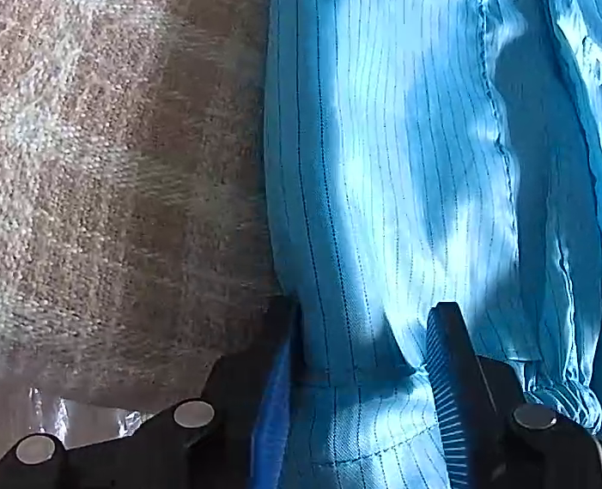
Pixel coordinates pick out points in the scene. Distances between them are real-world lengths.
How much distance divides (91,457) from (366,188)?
0.090 metres

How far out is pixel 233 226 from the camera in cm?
13.1

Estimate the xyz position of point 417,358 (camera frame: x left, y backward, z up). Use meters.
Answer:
(-0.029, -0.129, -0.029)

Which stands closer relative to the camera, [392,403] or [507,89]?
[392,403]

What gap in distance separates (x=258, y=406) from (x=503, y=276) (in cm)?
11.0

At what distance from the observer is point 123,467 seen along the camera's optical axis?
7.2cm

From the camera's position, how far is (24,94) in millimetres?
107

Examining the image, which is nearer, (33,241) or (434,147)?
(33,241)

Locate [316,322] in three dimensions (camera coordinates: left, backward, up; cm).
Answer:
(-0.3, -12.1, -1.8)

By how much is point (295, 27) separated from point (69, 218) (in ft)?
0.244

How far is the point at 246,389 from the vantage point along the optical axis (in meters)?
0.090

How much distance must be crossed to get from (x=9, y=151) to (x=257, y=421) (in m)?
0.077

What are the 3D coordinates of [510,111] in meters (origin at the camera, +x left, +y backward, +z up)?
(-0.082, -0.191, 0.051)

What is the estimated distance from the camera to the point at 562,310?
16.6cm

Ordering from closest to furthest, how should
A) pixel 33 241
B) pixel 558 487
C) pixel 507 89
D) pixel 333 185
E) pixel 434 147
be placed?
pixel 558 487
pixel 33 241
pixel 333 185
pixel 434 147
pixel 507 89

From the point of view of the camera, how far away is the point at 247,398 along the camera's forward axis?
88mm

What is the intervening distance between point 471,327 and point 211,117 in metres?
0.096

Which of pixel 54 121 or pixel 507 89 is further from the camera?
pixel 507 89

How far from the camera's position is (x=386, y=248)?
5.26 inches

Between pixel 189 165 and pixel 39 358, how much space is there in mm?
58

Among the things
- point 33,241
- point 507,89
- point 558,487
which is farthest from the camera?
point 507,89

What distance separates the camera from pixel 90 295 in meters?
0.108

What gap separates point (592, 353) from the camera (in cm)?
17.1
